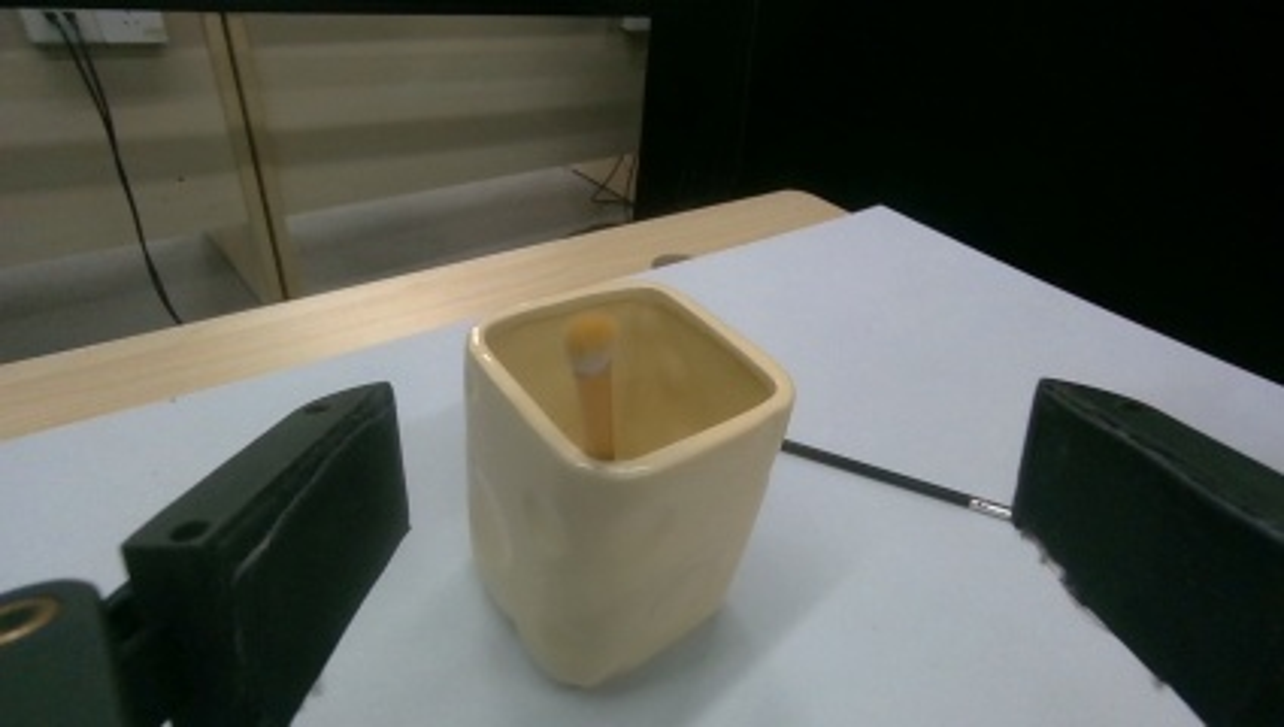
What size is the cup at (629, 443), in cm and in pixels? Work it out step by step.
True size ≈ 13.1 cm
Opposite edges: (625, 283), (636, 664)
Size in pixels = √((636 - 625)² + (664 - 283)²) = 381 px
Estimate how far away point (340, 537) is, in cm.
7.3
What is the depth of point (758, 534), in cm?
29.3
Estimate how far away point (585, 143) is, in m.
1.745
